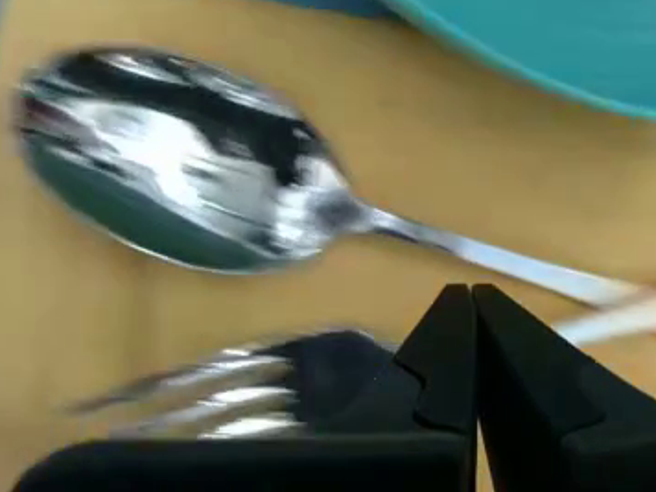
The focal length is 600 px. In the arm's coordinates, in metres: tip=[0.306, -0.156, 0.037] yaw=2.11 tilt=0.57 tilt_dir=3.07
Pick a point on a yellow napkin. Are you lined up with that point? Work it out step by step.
Yellow napkin: pixel (634, 199)
Spot straight below the gripper: (411, 296)
Offset right in the image: about 0.063 m
Offset up in the image: about 0.024 m
Image right, in the arm's axes = (cos(yaw), sin(yaw)) = (cos(2.11), sin(2.11)) = (-0.513, 0.858)
Image up, in the arm's axes = (-sin(yaw), cos(yaw)) = (-0.858, -0.513)
Move = offset right * image right + offset up * image up = 0.063 * (-0.513, 0.858) + 0.024 * (-0.858, -0.513) = (-0.053, 0.042) m
Target = tip + move = (0.306, -0.156) + (-0.053, 0.042) = (0.253, -0.114) m
Length of the move = sqrt((-0.053)^2 + 0.042^2) = 0.068 m
Lined up (within 0.02 m)? 0.068 >= 0.02, so no
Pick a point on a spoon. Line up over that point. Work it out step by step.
Spoon: pixel (172, 150)
Spot straight below the gripper: (411, 296)
Offset right in the image: about -0.051 m
Offset up in the image: about 0.029 m
Image right, in the arm's axes = (cos(yaw), sin(yaw)) = (cos(2.11), sin(2.11)) = (-0.513, 0.858)
Image up, in the arm's axes = (-sin(yaw), cos(yaw)) = (-0.858, -0.513)
Move = offset right * image right + offset up * image up = -0.051 * (-0.513, 0.858) + 0.029 * (-0.858, -0.513) = (0.001, -0.059) m
Target = tip + move = (0.306, -0.156) + (0.001, -0.059) = (0.307, -0.215) m
Length of the move = sqrt(0.001^2 + (-0.059)^2) = 0.059 m
Lined up before the move (within 0.02 m)? 0.059 >= 0.02, so no
